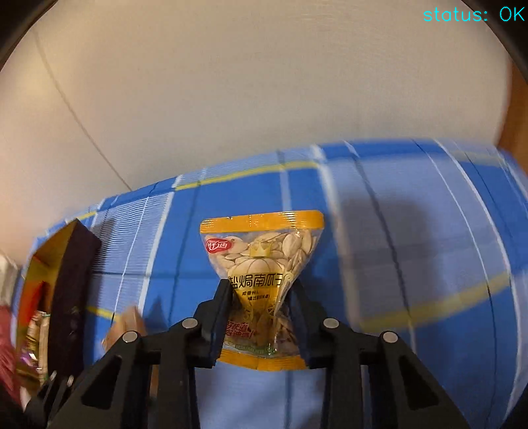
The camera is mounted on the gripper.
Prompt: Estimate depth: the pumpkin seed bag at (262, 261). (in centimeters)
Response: Estimated at 11.8 centimetres.

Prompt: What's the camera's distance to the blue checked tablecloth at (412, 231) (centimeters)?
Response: Roughly 13.4 centimetres from the viewpoint.

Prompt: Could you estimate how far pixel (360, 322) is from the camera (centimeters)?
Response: 11.3 centimetres.

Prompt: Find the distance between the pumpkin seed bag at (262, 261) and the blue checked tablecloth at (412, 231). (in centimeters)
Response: About 12.7 centimetres.

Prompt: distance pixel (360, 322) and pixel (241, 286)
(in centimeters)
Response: About 8.2 centimetres, straight-line.

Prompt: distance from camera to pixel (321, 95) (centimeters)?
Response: 19.4 centimetres from the camera.

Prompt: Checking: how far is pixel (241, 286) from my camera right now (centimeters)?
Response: Pixel (241, 286) sits about 11.1 centimetres away.

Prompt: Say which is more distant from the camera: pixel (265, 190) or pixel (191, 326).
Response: Pixel (265, 190) is the more distant one.

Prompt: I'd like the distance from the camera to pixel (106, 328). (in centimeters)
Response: It's roughly 15.5 centimetres from the lens.

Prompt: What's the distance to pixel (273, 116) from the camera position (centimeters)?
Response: That's 22.3 centimetres.

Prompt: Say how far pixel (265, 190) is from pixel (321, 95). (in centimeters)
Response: Around 13.7 centimetres.

